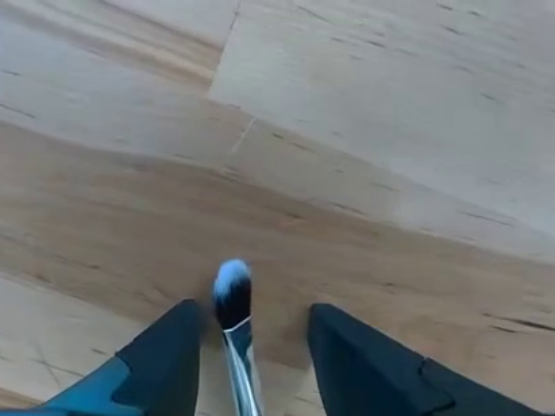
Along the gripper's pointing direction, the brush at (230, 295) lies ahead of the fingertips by 0.2 inches.
